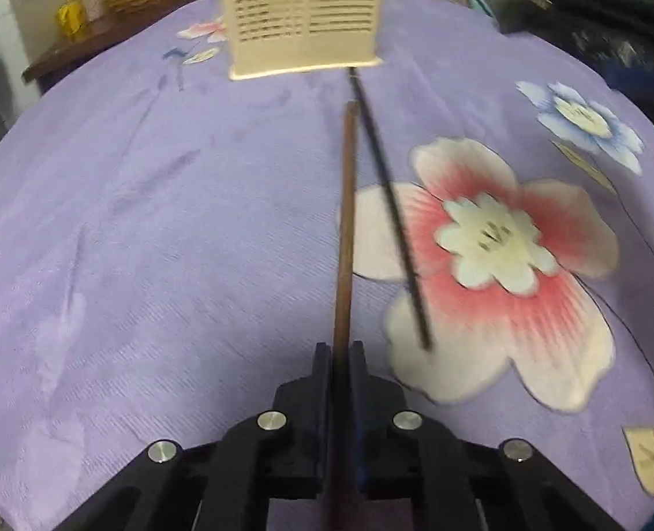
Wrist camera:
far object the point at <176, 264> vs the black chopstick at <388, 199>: The black chopstick at <388, 199>
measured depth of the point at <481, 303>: 142 millimetres
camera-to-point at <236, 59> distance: 255 millimetres
